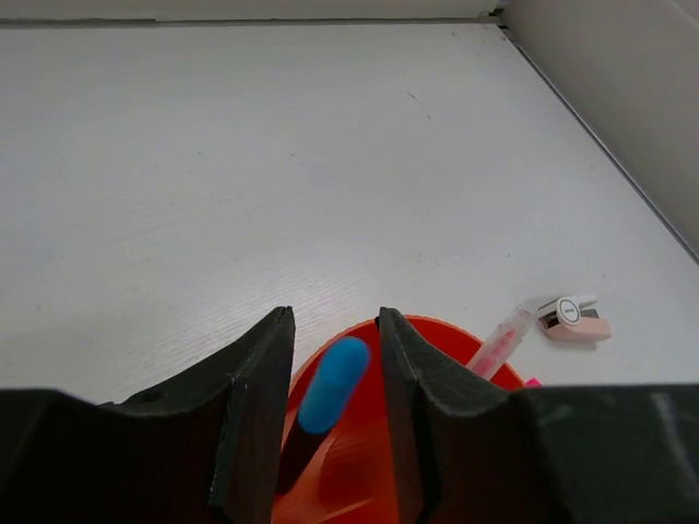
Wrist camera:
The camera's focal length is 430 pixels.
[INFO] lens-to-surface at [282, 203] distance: 33.9 cm.
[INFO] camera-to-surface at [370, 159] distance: 40.1 cm.
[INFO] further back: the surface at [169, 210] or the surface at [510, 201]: The surface at [510, 201].
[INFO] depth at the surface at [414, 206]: 39.2 cm.
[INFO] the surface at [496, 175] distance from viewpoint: 46.2 cm.
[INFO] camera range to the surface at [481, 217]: 41.9 cm.
